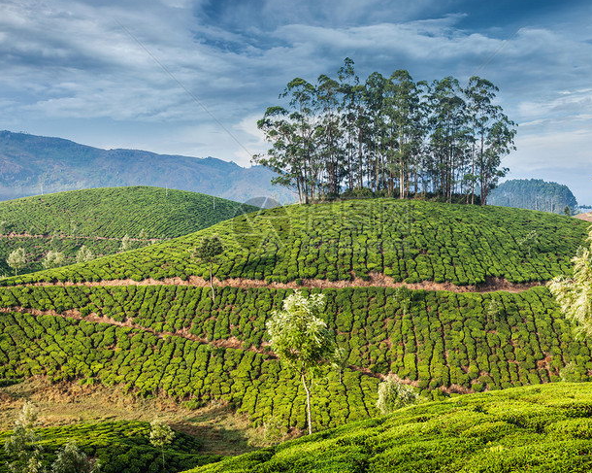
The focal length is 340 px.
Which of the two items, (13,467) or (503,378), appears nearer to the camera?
(13,467)

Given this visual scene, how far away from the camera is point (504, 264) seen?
5632 centimetres

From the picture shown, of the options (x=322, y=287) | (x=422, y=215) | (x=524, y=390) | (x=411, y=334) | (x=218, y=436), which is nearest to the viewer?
(x=524, y=390)

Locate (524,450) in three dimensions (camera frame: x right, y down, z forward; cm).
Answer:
(735, 687, 1041)

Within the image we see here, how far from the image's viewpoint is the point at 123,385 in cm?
4610

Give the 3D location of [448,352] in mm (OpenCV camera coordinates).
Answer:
(19598, 14821, 41825)

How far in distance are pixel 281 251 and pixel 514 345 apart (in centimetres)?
3982

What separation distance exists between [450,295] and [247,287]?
32590 mm

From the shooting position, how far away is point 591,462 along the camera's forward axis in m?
8.63

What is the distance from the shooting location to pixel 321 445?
58.0 ft

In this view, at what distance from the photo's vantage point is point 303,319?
24772 mm

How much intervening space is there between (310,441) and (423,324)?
30.6 meters

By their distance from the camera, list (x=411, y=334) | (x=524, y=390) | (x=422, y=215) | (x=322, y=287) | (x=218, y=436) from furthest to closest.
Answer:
(x=422, y=215)
(x=322, y=287)
(x=411, y=334)
(x=218, y=436)
(x=524, y=390)

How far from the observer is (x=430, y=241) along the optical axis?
62.8m

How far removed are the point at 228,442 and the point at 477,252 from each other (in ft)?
166

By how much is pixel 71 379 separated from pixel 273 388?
2740 cm

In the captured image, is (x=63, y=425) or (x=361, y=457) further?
(x=63, y=425)

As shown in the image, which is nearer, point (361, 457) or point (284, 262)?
point (361, 457)

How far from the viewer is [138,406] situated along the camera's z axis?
43117mm

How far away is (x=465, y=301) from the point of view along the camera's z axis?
4895cm

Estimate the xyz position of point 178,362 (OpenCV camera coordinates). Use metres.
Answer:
(-15.73, 17.28, 47.86)

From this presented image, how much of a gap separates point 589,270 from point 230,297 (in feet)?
163

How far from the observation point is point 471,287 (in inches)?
2033
